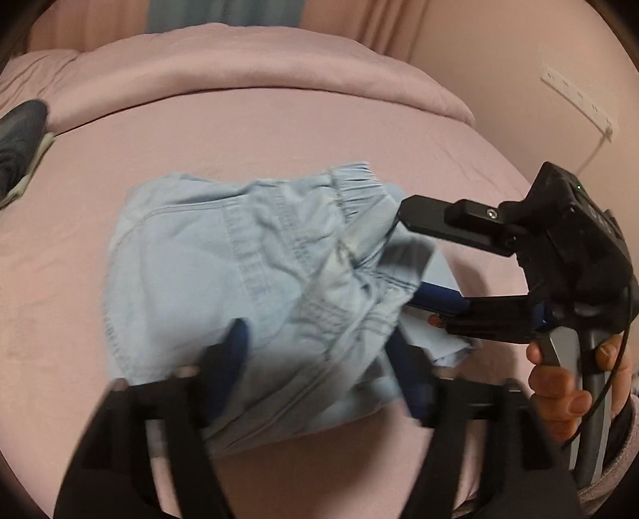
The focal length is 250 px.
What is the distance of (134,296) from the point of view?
11.4 cm

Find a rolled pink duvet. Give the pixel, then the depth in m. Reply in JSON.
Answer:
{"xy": [238, 73], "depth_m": 0.262}

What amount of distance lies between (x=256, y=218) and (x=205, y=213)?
3.6cm

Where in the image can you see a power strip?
(577, 98)

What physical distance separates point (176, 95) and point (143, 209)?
0.770ft

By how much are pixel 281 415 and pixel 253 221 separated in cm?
11.5

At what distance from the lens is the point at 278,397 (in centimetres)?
10.2

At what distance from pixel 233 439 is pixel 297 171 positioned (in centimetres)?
20.1

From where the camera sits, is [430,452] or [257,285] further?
[257,285]

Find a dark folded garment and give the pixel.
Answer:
[16,146]

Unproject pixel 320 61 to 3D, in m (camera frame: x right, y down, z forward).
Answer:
(0.000, -0.313, 0.301)

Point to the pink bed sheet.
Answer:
(278, 130)

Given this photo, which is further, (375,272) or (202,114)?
(202,114)

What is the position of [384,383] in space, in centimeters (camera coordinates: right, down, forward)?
(3.6, 6.8, 12.1)

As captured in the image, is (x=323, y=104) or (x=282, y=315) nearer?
(x=282, y=315)

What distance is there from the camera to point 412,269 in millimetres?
132

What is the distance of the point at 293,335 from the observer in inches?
4.69

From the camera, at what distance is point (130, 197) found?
0.144 meters

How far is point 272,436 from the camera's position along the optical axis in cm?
9.6

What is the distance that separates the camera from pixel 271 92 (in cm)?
29.2

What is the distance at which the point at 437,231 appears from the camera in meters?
0.111
